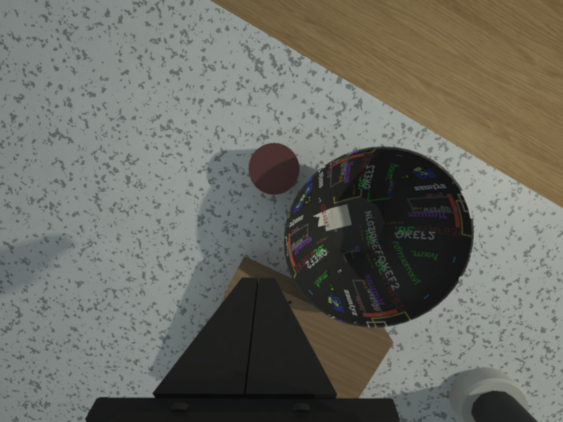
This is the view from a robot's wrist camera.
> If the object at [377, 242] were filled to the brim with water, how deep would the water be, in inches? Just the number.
3.0
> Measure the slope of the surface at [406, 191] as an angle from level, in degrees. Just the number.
53
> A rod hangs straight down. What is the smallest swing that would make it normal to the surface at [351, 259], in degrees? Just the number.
46
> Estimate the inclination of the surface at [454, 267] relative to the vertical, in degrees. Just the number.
13
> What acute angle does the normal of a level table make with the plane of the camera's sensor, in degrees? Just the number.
81
